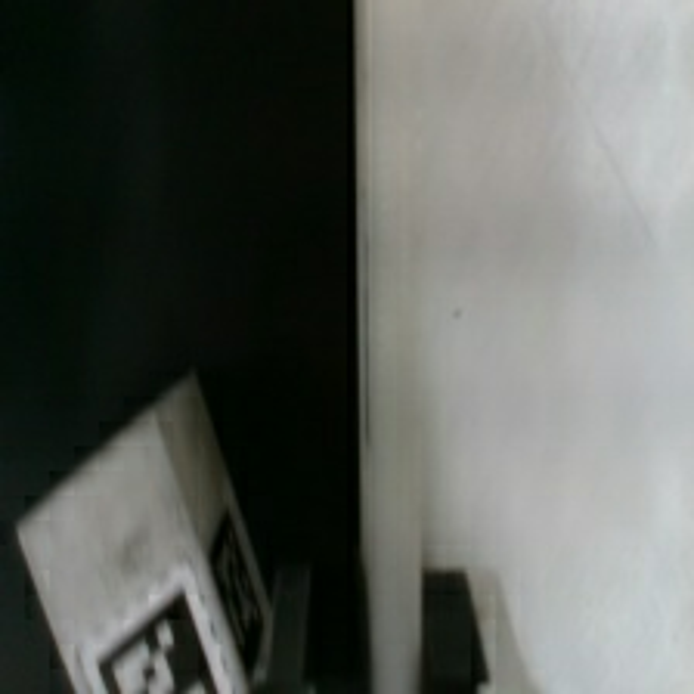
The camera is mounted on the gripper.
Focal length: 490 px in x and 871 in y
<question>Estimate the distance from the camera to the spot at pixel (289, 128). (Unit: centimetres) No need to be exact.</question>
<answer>The depth is 12 cm.</answer>
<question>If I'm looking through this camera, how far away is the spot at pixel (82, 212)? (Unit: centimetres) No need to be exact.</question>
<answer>12 cm, roughly.</answer>
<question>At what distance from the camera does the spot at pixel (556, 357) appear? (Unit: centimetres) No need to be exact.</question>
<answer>That's 12 cm.</answer>
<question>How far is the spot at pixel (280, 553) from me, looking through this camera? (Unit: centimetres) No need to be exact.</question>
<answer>Approximately 13 cm.</answer>
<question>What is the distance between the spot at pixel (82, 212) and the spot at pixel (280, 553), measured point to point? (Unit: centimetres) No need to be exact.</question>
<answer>They're about 7 cm apart.</answer>
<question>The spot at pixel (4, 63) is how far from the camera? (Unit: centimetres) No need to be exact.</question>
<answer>Somewhere near 12 cm.</answer>
